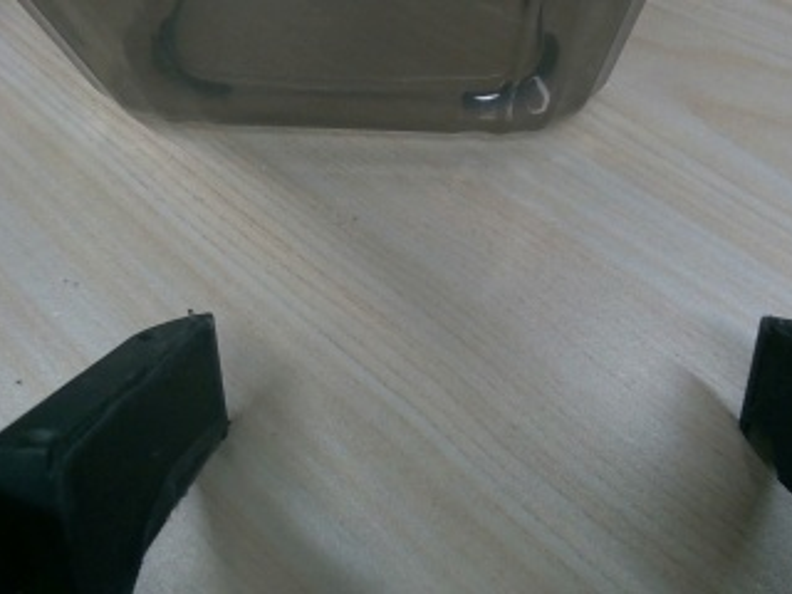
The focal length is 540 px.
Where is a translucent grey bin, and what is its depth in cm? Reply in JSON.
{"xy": [397, 65], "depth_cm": 13.9}
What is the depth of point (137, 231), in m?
0.117
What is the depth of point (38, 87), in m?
0.137
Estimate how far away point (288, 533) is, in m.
0.090
